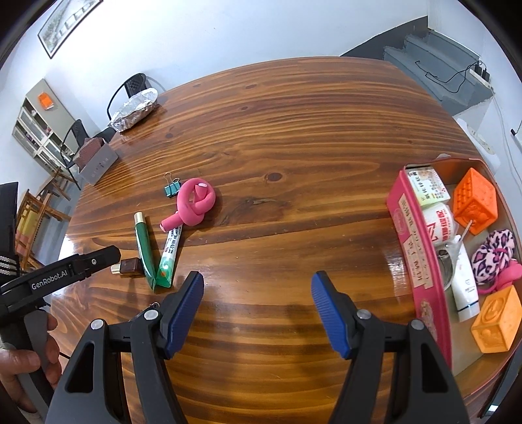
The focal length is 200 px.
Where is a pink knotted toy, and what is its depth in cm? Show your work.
Location: (194, 202)
Edges: (176, 201), (204, 216)
Size in pixels = √((204 − 176)² + (216 − 201)²) = 32 px
Real size ≈ 3.8 cm
Distance = focal length × real size ÷ size in pixels = 200 × 3.8 ÷ 32 = 23.8 cm
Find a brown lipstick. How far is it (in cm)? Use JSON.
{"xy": [129, 266], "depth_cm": 21.7}
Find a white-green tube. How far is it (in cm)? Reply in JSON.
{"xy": [169, 253], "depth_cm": 22.4}
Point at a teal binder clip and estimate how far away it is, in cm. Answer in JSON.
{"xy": [172, 189], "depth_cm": 27.6}
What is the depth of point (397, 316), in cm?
14.4
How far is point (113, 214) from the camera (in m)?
0.307
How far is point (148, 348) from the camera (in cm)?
5.6
